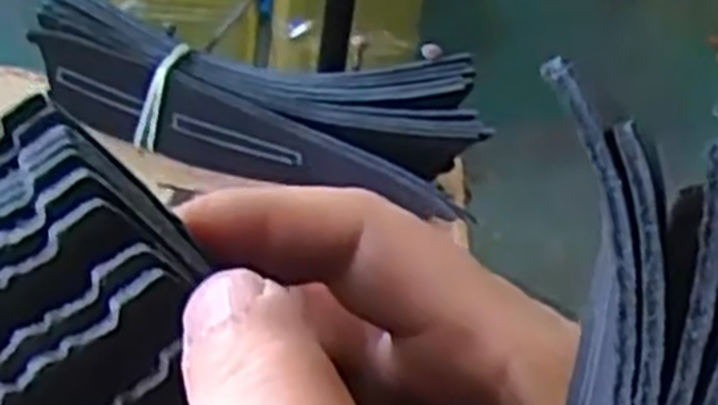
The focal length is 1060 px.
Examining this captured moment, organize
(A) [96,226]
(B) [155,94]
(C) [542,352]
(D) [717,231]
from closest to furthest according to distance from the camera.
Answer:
(D) [717,231] < (A) [96,226] < (C) [542,352] < (B) [155,94]

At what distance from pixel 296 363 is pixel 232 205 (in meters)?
0.08

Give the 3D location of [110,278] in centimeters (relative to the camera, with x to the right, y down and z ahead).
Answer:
(-3.3, 1.0, 14.2)

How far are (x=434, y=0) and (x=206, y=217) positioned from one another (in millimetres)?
2046

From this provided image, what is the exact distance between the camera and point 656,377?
11.1 cm

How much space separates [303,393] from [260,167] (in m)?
0.32

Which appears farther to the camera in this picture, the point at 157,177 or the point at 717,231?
the point at 157,177

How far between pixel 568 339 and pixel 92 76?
0.28 meters

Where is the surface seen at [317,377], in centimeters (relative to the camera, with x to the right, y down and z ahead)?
(-0.4, 1.9, 11.4)

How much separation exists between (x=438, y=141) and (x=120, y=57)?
0.13 m

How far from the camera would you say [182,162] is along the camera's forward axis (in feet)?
1.43

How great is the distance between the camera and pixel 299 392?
0.11m

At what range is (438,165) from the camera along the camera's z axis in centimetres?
43.2

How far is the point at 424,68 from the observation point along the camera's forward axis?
1.463 feet

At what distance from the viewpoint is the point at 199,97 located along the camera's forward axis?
0.42 metres

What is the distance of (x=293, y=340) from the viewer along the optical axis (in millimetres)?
119

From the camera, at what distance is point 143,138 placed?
1.427 feet

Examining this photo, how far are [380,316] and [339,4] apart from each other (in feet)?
4.66

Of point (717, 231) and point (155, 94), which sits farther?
point (155, 94)

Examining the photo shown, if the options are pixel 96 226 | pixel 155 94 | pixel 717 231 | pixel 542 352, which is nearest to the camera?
pixel 717 231

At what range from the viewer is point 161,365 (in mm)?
148

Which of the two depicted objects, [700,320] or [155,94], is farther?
[155,94]

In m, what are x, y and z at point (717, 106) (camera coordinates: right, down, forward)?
(0.698, -0.186, 2.061)
